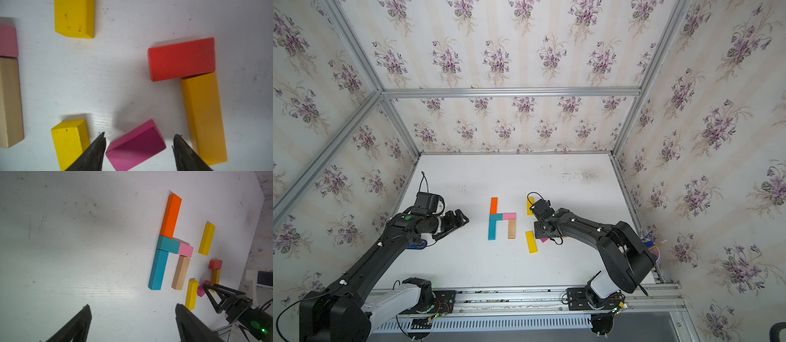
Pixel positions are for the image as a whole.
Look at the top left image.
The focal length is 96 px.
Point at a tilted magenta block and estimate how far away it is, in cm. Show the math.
Pixel: (135, 146)
Endpoints: (110, 162), (160, 132)
Size in pixels = sqrt((160 - 110)^2 + (162 - 132)^2) = 58 px
Physical size ≈ 5.8 cm
Depth = focal length * physical size / size in pixels = 96 * 5.8 / 58 = 9.6 cm
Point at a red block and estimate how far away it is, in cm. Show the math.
Pixel: (181, 59)
Endpoints: (149, 65), (215, 54)
Size in pixels = sqrt((215 - 149)^2 + (65 - 54)^2) = 67 px
Physical size ≈ 6.2 cm
Depth = focal length * physical size / size in pixels = 96 * 6.2 / 67 = 8.9 cm
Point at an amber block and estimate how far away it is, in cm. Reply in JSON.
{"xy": [204, 116], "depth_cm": 9.5}
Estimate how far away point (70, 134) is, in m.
0.099
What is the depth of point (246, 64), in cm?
10.4
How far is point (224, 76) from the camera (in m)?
0.106
